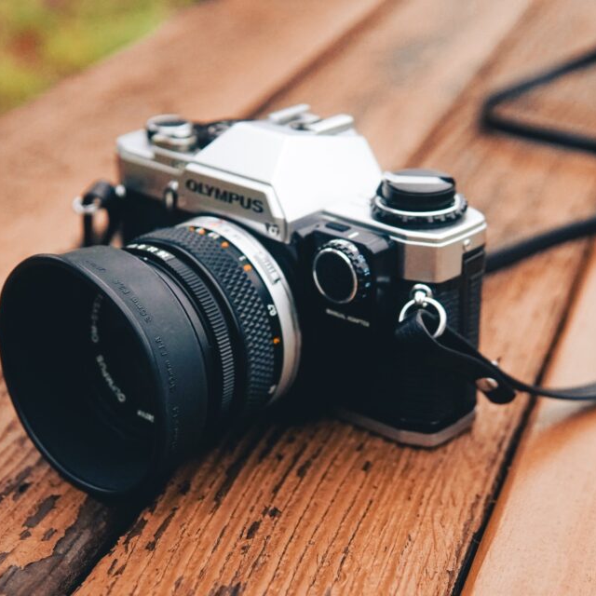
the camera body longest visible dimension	12.1 centimeters
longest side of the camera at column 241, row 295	14.3 centimeters
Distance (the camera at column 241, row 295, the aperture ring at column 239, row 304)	0.3 centimeters
